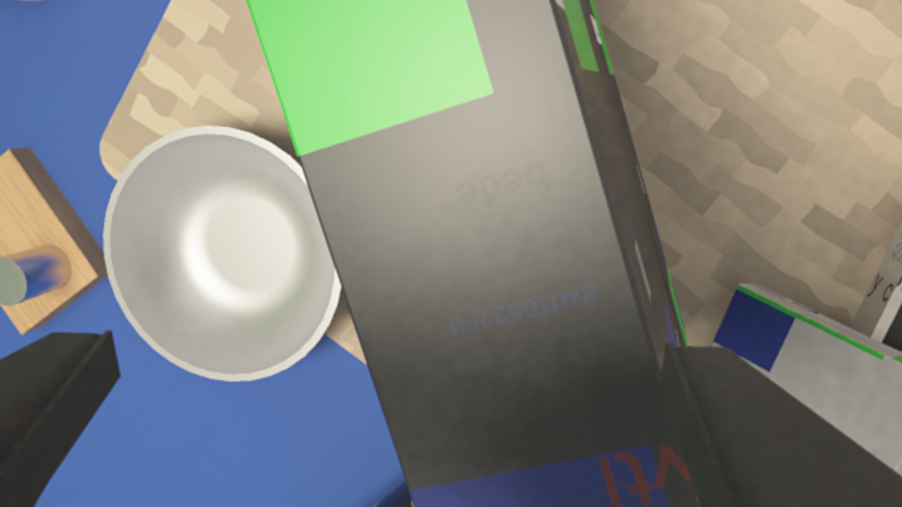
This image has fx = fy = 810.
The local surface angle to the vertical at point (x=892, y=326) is 90 deg.
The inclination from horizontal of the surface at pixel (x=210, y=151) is 53 deg.
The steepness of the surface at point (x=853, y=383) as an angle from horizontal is 32 deg.
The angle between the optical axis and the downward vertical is 18 deg.
